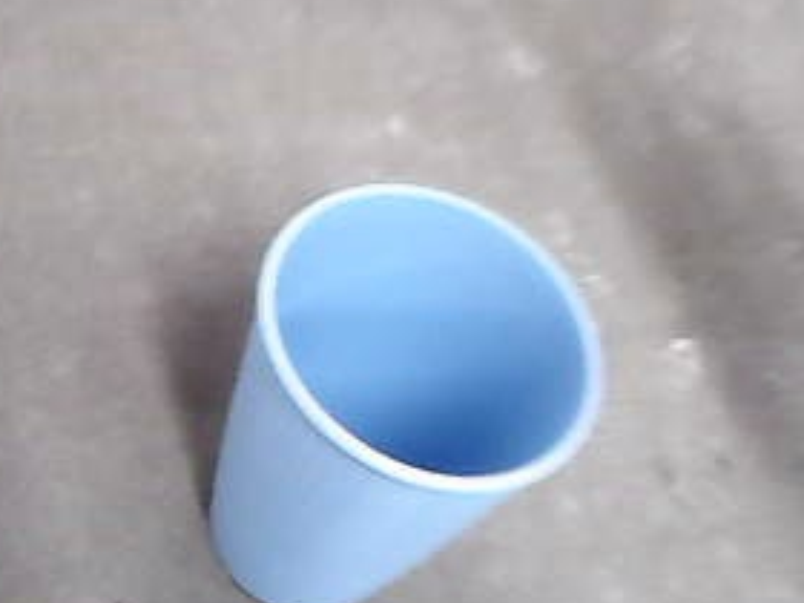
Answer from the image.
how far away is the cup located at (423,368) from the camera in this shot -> Around 36.2 cm
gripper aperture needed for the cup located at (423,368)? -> Around 10.7 cm
